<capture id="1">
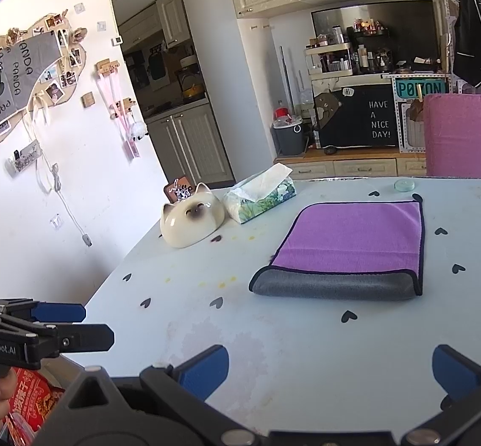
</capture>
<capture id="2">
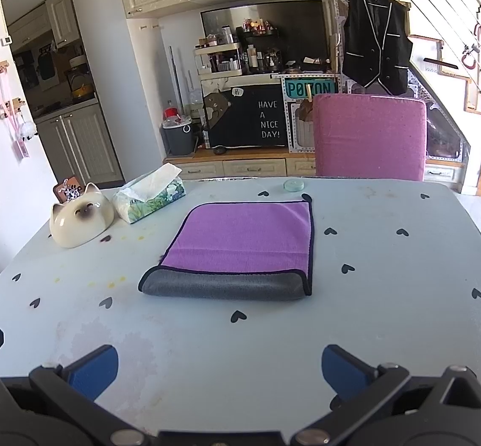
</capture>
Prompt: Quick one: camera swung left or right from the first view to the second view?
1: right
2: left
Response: 1

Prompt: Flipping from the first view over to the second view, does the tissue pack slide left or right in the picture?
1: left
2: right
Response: 1

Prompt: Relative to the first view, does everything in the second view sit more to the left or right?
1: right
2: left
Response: 2

